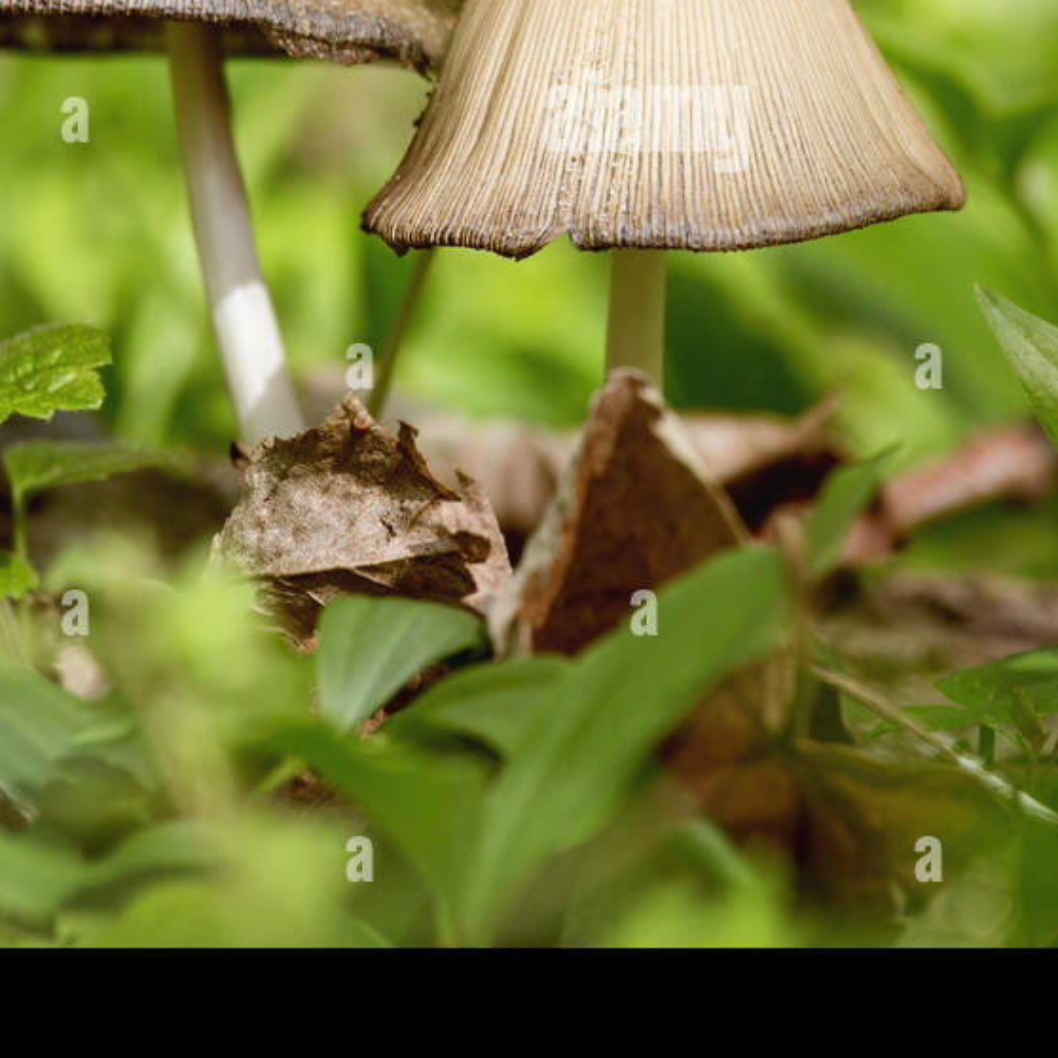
Question: the depth at the white mushroom stem at pixel (226, 239)? Report lengths in centimetres. Round it. Answer in JSON.
Answer: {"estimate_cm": 20}

Question: What is the distance between the camera and the green flower stem at pixel (423, 256)? Report lengths in centimetres. Round it. Answer in JSON.
Answer: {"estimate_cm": 20}

